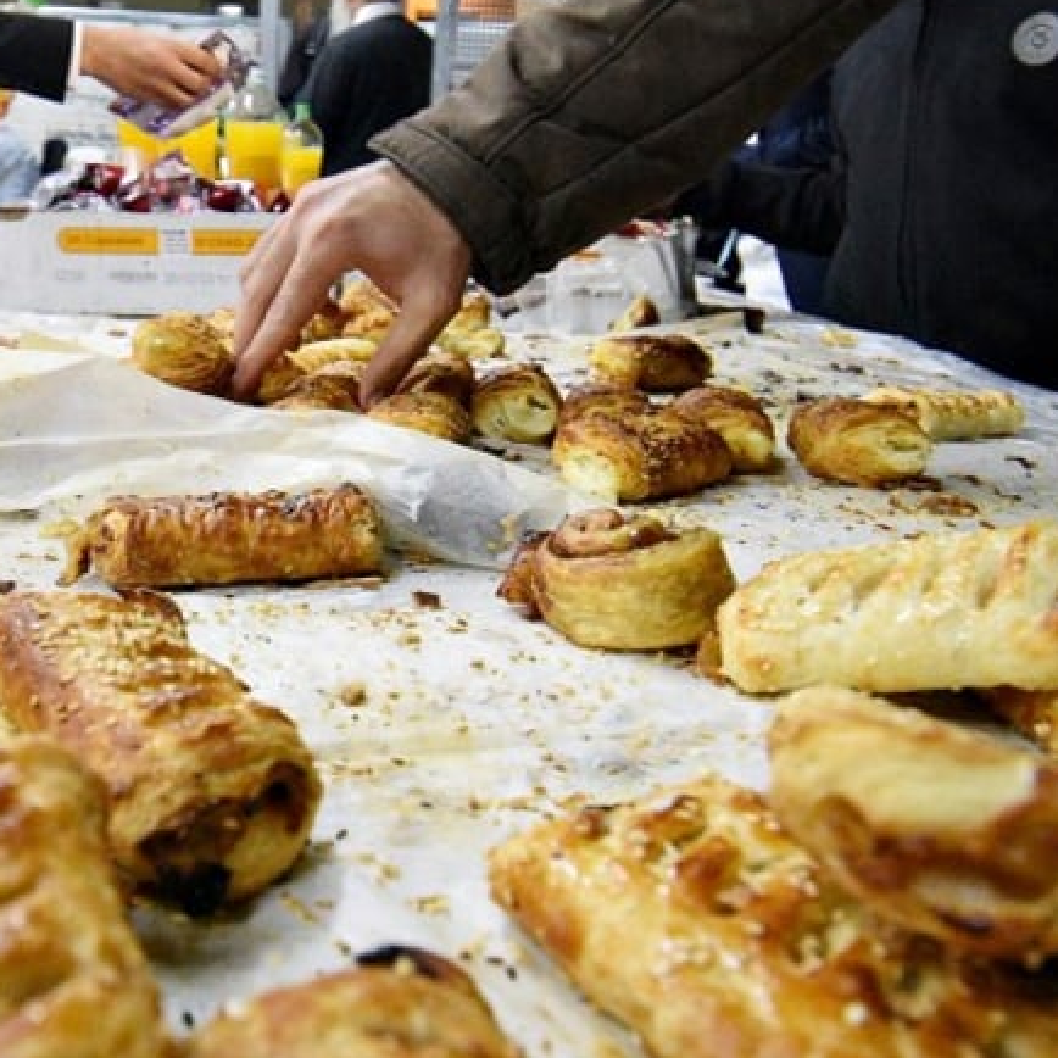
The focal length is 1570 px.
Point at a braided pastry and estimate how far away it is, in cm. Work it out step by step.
Position in the image: (622, 578)
Endpoints: (505, 574), (737, 586)
Apparent span = √((737 − 505)² + (586 − 574)²) = 232 px
Real span ≈ 7.3 cm
Distance = focal length × real span / apparent span = 1570 × 7.3 / 232 = 49.4 cm
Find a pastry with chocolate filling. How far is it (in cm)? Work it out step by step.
Position in the image: (157, 739)
Endpoints: (13, 591), (286, 871)
Apparent span = √((286 − 13)² + (871 − 591)²) = 391 px
Real span ≈ 9.5 cm
Distance = focal length × real span / apparent span = 1570 × 9.5 / 391 = 38.1 cm
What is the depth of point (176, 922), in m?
0.372
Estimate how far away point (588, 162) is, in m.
0.626
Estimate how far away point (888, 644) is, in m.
0.443
